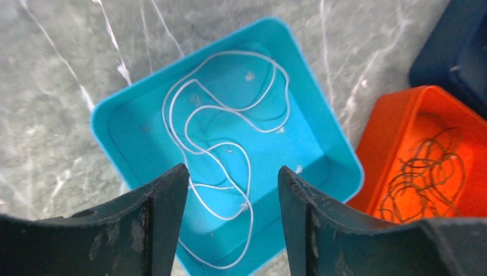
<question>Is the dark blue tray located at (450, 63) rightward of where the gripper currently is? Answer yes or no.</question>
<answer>yes</answer>
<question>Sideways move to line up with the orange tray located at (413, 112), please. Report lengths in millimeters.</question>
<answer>180 millimeters right</answer>
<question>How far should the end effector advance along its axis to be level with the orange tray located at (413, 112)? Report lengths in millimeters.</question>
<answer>approximately 102 millimeters</answer>
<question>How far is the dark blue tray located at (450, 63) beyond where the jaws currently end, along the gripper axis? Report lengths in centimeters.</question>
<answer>approximately 16.1 centimeters</answer>
